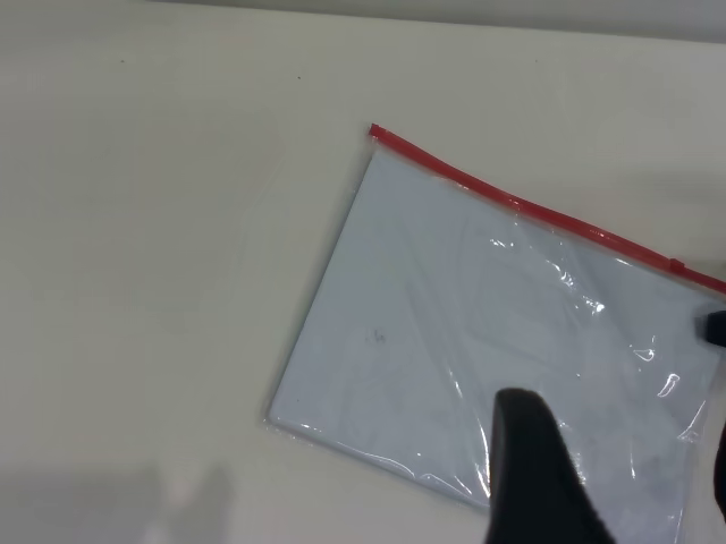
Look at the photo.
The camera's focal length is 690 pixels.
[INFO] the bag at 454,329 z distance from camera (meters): 0.492
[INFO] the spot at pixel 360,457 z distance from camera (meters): 0.443
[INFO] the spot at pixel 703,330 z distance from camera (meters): 0.542
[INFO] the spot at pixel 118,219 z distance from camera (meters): 0.440
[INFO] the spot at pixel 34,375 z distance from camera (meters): 0.395
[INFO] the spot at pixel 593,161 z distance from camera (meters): 0.568
